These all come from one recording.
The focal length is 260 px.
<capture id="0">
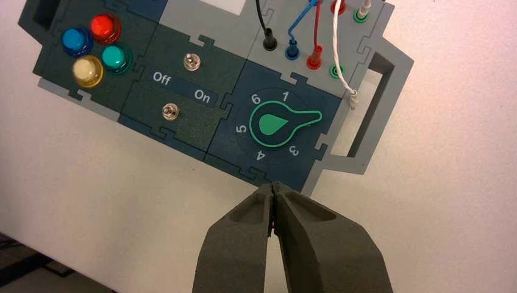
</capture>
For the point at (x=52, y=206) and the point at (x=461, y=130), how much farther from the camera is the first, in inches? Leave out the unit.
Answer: 2.1
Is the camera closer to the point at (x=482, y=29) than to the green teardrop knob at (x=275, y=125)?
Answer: No.
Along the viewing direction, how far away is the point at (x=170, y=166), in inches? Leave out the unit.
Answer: 13.7
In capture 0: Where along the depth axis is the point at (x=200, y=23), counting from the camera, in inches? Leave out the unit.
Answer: 10.1
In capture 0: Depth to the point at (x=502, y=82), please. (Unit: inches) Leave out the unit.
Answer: 12.1
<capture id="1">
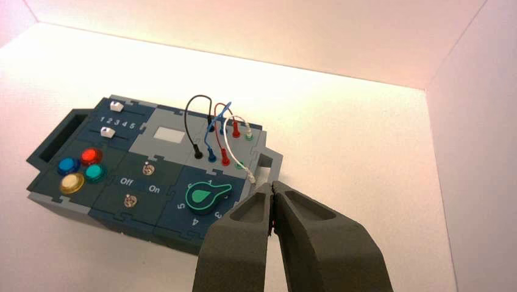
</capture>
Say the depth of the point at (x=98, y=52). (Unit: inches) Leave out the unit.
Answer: 27.6
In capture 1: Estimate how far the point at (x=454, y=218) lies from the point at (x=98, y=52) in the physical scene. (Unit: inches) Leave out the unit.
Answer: 35.2
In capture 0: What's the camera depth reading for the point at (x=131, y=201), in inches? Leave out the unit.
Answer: 13.9
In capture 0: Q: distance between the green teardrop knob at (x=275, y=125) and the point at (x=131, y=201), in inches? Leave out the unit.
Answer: 9.6
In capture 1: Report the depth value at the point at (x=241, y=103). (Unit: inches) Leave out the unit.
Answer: 23.5
